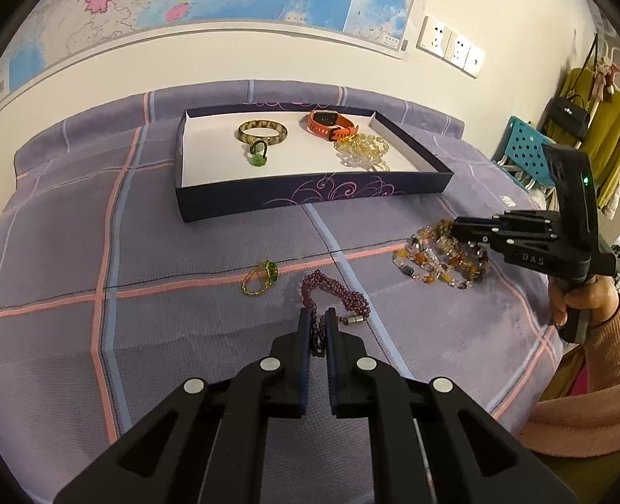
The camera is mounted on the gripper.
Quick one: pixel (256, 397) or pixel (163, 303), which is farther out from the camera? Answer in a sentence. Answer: Looking at pixel (163, 303) and pixel (256, 397), the one further back is pixel (163, 303).
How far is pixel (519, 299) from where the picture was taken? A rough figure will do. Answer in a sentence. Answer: The distance between the lens and pixel (519, 299) is 18 cm.
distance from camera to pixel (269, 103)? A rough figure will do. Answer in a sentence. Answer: The camera sees pixel (269, 103) at a depth of 29 cm.
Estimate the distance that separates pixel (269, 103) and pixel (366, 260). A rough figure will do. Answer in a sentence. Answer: The 3D distance between pixel (269, 103) and pixel (366, 260) comes to 25 cm.
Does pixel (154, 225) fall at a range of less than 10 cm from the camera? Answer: no
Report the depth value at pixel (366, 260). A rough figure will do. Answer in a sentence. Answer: Relative to the camera, pixel (366, 260) sits at a depth of 18 cm.
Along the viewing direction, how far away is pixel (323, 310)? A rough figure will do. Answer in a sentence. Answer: In this image, the depth of pixel (323, 310) is roughly 15 cm.
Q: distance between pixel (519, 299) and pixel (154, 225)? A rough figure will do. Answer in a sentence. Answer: A straight line from pixel (519, 299) to pixel (154, 225) would be 34 cm long.
